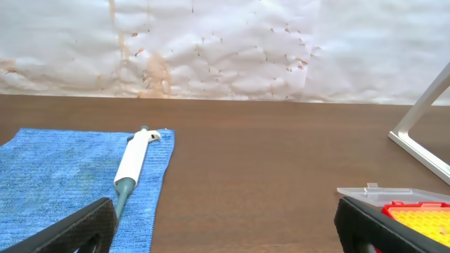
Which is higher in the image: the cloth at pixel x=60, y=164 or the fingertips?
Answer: the cloth at pixel x=60, y=164
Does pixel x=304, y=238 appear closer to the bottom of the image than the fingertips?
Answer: yes
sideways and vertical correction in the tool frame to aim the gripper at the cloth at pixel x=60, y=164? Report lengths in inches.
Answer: left 10.6 inches, then down 5.5 inches
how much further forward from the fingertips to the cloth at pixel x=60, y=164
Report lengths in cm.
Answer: 20.9 centimeters
